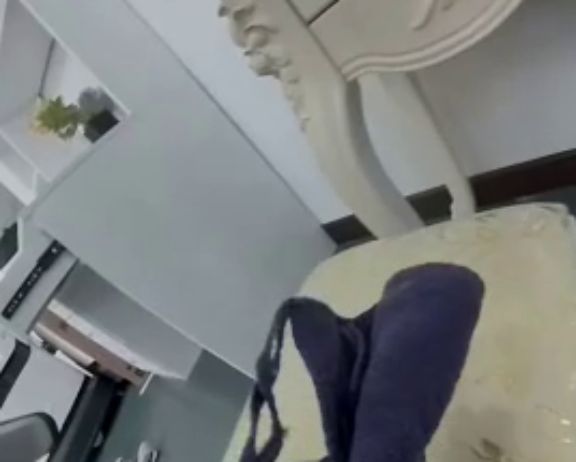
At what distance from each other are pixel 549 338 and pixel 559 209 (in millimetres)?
112

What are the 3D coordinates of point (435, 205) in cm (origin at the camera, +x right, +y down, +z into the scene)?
(42.7, -8.8, 89.4)

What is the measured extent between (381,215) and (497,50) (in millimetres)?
502

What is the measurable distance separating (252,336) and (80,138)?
90.4 cm

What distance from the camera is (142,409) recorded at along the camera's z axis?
1.412m

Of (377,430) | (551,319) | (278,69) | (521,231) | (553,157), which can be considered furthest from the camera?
(553,157)

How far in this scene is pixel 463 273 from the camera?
95 millimetres

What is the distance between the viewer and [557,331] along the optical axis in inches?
4.55

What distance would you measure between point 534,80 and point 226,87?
80.0 centimetres

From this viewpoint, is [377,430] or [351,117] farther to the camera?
[351,117]

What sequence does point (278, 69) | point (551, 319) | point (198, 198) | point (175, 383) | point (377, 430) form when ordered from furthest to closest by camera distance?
point (175, 383)
point (198, 198)
point (278, 69)
point (551, 319)
point (377, 430)

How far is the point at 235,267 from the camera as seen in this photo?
0.902 m

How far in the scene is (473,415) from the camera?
115 millimetres

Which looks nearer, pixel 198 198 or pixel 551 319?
pixel 551 319

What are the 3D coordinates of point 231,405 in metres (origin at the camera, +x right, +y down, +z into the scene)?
(-0.210, 0.568, 0.989)

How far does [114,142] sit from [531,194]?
105.7 cm

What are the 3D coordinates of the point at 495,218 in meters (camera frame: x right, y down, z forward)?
(0.143, -0.014, 0.199)

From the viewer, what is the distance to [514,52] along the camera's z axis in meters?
0.559

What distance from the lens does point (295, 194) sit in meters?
1.142

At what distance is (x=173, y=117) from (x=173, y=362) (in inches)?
36.91

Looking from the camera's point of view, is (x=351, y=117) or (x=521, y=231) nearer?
(x=521, y=231)

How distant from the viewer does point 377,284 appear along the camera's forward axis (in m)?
0.233

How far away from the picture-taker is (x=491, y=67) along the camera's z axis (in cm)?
60.6
